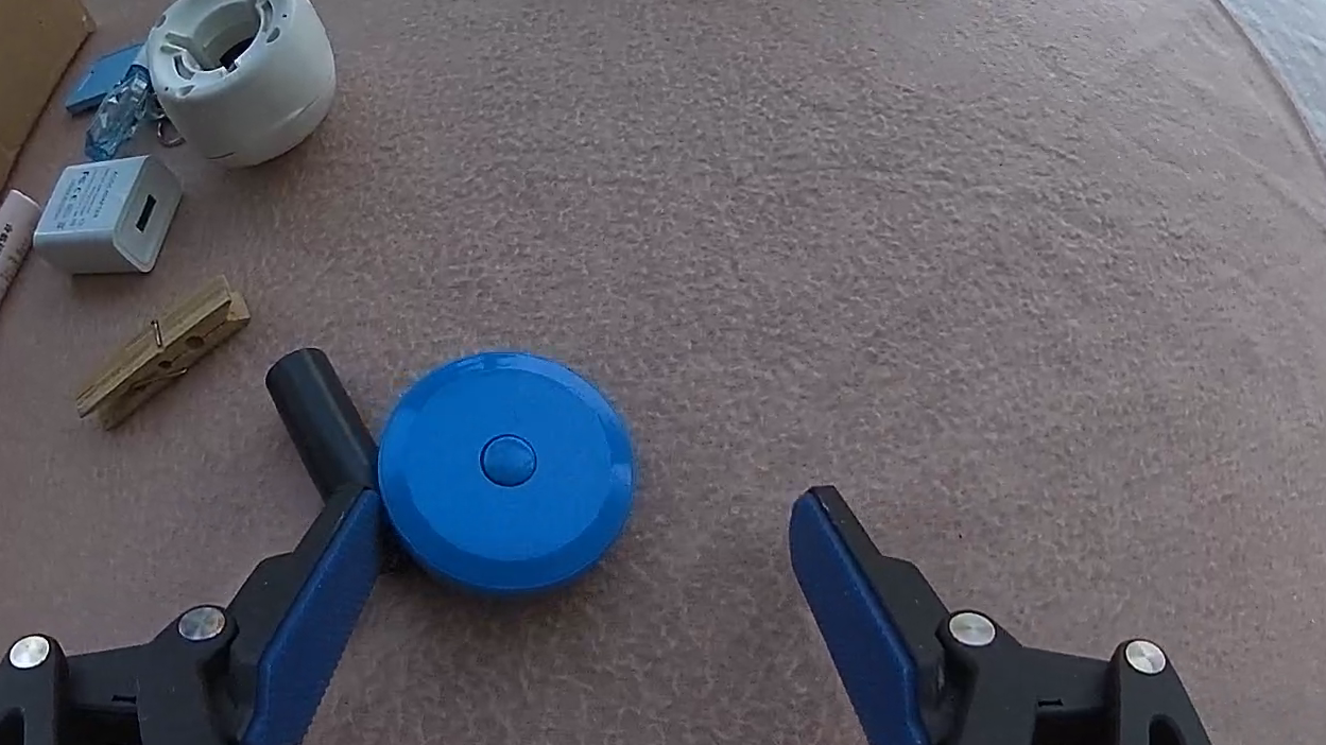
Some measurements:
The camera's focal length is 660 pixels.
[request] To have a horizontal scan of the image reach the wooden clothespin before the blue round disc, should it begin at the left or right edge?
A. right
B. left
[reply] B.
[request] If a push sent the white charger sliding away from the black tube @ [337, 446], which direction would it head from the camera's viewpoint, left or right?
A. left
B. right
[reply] A.
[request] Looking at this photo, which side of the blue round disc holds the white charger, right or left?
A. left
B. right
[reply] A.
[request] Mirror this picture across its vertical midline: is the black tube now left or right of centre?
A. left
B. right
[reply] B.
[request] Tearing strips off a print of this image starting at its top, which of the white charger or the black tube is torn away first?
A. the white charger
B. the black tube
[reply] A.
